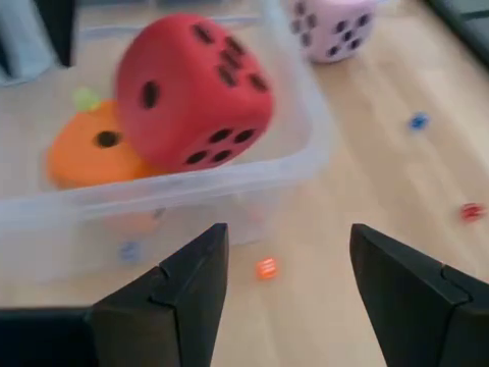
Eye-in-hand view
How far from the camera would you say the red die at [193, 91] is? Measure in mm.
190 mm.
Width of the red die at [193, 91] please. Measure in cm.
10.3 cm.
